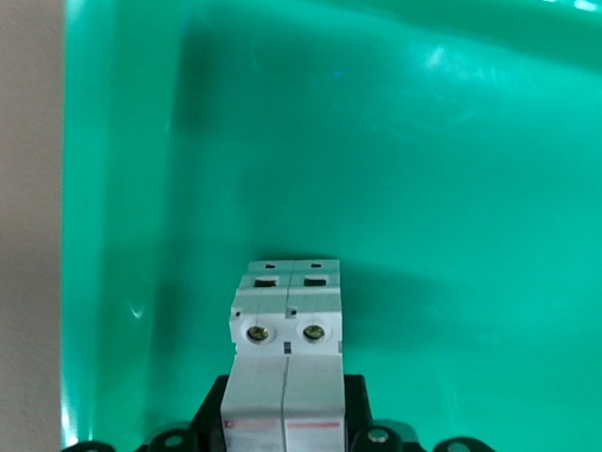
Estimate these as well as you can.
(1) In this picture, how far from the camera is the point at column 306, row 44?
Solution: About 0.156 m.
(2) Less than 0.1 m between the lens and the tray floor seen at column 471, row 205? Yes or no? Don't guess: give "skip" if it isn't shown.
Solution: No.
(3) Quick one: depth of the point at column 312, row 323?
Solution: About 0.149 m.
